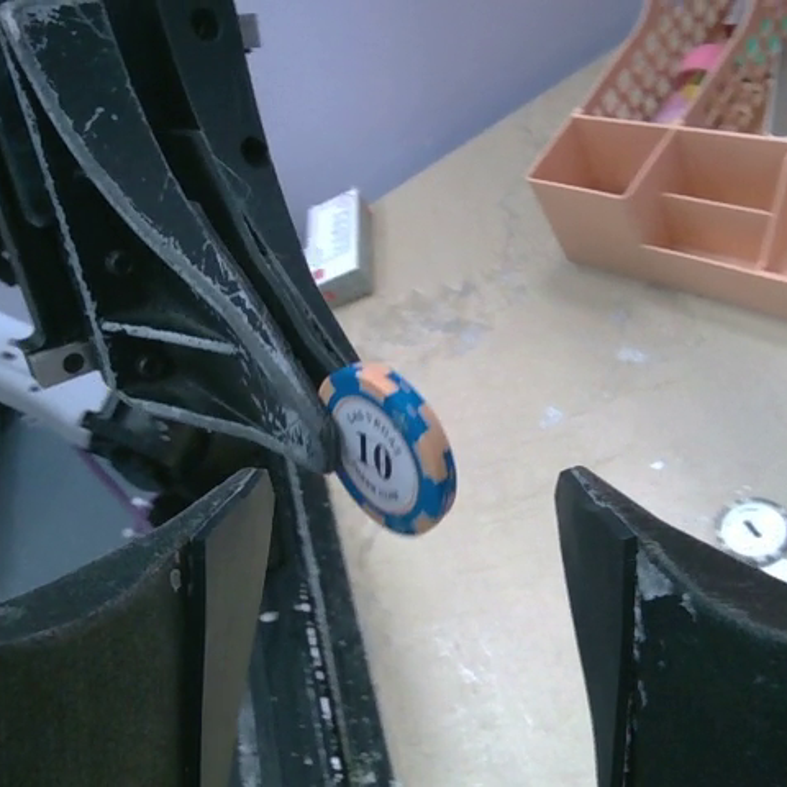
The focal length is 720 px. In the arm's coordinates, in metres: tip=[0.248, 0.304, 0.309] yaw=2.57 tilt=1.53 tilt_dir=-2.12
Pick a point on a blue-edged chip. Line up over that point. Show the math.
Blue-edged chip: pixel (395, 471)
Spot straight below the gripper: (413, 477)
Error right in the image ≈ -0.003 m
Error up in the image ≈ 0.001 m
Image right, in the arm's axes = (cos(yaw), sin(yaw)) = (cos(2.57), sin(2.57)) = (-0.841, 0.541)
Image up, in the arm's axes = (-sin(yaw), cos(yaw)) = (-0.541, -0.841)
Move = error right × image right + error up × image up = -0.003 × (-0.841, 0.541) + 0.001 × (-0.541, -0.841) = (0.002, -0.002) m
New position = tip + move = (0.248, 0.304) + (0.002, -0.002) = (0.250, 0.302) m
Distance to move = √(0.002² + (-0.002)²) = 0.003 m
Lined up before the move (within 0.02 m)? 0.003 < 0.02, so yes
